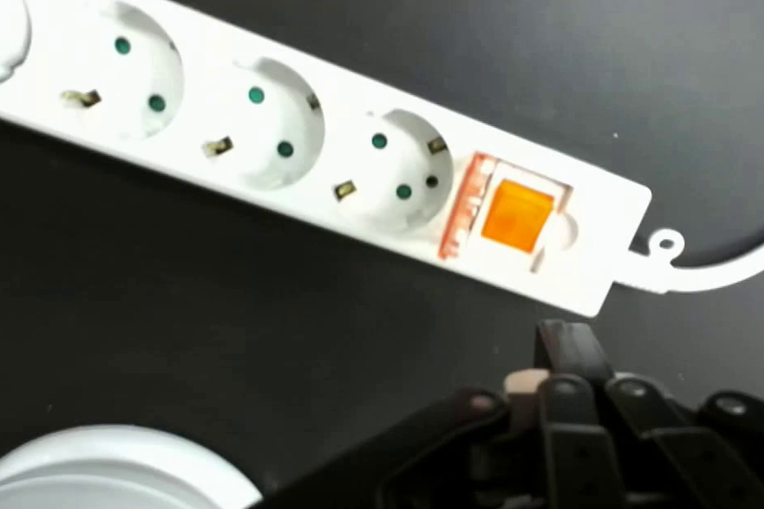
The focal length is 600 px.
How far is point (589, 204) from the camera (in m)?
0.202
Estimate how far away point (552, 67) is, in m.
0.224
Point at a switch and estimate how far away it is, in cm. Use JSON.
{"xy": [518, 215], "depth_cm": 20.0}
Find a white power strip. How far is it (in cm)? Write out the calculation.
Pixel: (590, 286)
Edge pixels: (255, 204), (306, 54)
Apparent size = √((306 − 255)² + (204 − 54)²) = 158 px
Actual size ≈ 5.1 cm
Depth = focal length × actual size ÷ apparent size = 600 × 5.1 ÷ 158 = 19.4 cm
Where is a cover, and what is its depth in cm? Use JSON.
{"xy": [465, 209], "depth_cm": 19.7}
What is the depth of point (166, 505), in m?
0.226
